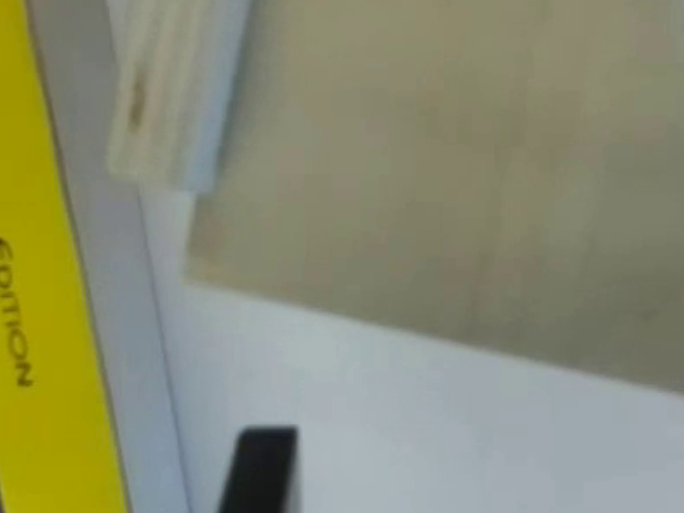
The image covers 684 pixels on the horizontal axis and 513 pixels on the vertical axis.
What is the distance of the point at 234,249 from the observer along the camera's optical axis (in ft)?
0.463

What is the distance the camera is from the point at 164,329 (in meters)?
0.275

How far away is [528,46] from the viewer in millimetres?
135

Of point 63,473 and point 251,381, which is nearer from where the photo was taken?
point 63,473

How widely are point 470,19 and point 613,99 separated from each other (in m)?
0.017

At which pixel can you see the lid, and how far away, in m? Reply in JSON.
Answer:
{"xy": [441, 86], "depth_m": 0.137}

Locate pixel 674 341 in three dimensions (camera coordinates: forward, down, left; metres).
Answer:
(0.135, 0.009, -0.036)

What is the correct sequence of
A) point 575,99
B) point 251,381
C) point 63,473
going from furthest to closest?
point 251,381
point 63,473
point 575,99

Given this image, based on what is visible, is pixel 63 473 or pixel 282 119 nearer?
pixel 282 119

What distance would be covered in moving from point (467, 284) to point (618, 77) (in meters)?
0.027

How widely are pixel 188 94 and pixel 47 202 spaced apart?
4.37 inches

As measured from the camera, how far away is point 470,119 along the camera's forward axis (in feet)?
0.448

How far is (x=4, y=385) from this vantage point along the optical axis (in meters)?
0.242

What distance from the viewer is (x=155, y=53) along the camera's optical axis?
0.443 ft

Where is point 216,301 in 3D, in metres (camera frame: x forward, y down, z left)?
(0.274, 0.010, 0.027)

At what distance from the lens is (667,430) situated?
0.842 ft

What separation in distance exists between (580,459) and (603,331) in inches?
5.14

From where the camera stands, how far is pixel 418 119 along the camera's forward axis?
0.137m
